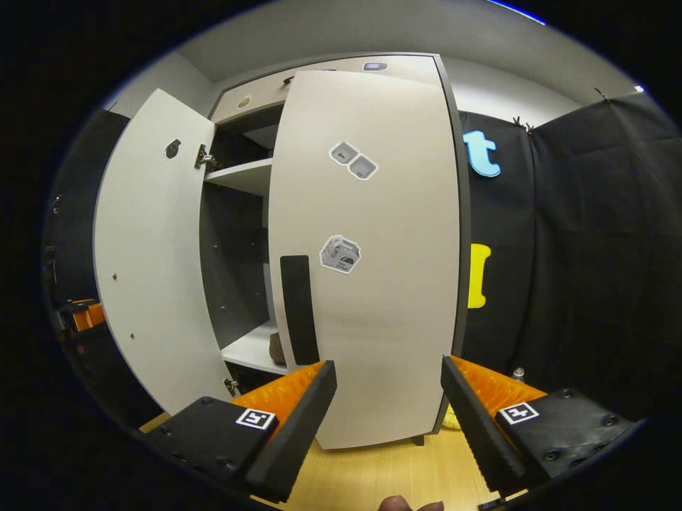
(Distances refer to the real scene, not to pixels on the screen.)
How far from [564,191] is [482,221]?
45.1 cm

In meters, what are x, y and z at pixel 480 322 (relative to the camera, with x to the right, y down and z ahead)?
(0.625, 0.352, 0.849)

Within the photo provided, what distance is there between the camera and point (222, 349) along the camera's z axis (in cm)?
45.3

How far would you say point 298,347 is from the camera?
0.336 metres

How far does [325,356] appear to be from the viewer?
1.100 feet

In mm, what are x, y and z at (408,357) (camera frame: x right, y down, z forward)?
(101, 183, 312)

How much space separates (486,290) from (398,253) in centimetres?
79.7

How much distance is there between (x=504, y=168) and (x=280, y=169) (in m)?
1.037

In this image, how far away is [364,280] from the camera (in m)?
0.313

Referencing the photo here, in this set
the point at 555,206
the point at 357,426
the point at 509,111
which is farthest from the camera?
the point at 509,111

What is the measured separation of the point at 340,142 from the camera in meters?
0.302

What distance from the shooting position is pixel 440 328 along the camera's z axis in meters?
0.299

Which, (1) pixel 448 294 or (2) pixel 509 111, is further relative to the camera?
(2) pixel 509 111

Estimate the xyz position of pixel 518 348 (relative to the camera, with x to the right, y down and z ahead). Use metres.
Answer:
(0.884, 0.551, 0.799)

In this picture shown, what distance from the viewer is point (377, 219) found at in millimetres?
303

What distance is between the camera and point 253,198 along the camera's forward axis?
0.629m

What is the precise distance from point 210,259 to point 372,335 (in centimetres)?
38.9

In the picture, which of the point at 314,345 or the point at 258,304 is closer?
the point at 314,345

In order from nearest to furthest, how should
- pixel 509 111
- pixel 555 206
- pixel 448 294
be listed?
1. pixel 448 294
2. pixel 555 206
3. pixel 509 111

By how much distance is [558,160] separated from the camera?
0.585 meters

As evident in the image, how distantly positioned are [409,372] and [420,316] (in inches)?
4.68

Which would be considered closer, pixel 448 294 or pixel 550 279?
pixel 448 294

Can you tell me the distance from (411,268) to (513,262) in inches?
33.59
